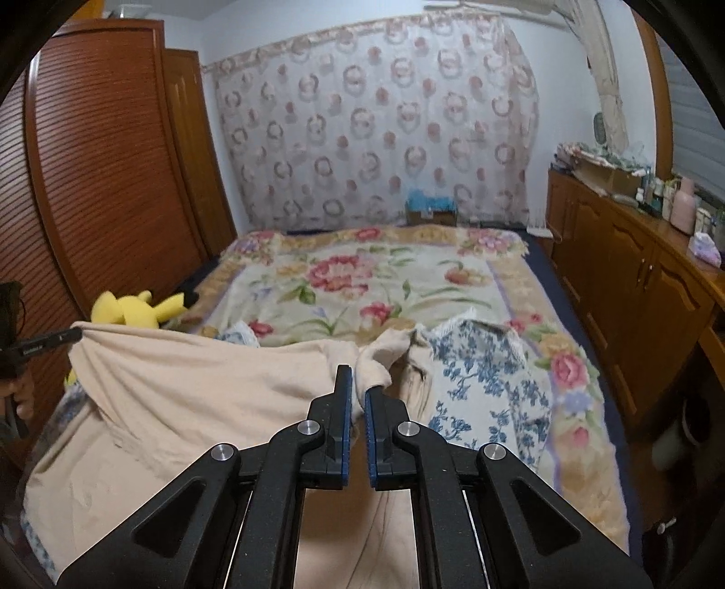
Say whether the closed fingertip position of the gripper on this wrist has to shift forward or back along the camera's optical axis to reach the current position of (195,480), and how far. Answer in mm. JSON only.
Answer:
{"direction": "back", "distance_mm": 74}

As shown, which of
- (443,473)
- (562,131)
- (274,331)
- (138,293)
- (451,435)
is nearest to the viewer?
(443,473)

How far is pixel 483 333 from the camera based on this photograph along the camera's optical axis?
2.053ft

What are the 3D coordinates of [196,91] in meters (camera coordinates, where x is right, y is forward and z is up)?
(-1.211, 1.419, 1.599)

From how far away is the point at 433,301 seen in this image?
0.82 m

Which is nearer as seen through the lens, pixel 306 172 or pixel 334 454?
pixel 334 454

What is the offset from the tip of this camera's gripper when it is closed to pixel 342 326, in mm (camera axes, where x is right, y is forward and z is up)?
(-35, 640, -36)

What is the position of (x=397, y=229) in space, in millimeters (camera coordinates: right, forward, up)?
(199, 1270, 331)

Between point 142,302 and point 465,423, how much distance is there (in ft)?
2.81

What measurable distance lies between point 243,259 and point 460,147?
4.841 ft

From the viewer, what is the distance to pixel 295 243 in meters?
1.32

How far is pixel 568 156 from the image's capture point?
1113 millimetres

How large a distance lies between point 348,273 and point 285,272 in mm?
276

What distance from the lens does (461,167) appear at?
5.228 ft

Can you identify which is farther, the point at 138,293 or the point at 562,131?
the point at 562,131

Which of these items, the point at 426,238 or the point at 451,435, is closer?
the point at 451,435

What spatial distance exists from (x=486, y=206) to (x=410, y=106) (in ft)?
2.75

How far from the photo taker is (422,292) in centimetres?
86.3

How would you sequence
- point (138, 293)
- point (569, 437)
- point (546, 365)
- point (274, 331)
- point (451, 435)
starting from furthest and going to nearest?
point (138, 293)
point (274, 331)
point (546, 365)
point (569, 437)
point (451, 435)

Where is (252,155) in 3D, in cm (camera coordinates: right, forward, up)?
(-78.6, 183.0, 110.9)

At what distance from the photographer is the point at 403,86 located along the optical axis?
54.33 inches

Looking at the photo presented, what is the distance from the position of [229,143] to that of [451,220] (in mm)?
1753

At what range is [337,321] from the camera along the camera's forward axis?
0.79 m

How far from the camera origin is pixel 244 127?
1.70 m

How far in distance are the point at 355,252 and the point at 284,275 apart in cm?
31.0

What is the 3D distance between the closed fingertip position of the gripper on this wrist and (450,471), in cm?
7.3

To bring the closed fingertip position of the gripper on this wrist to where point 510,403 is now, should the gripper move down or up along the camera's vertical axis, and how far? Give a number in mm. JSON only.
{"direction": "down", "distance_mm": 61}
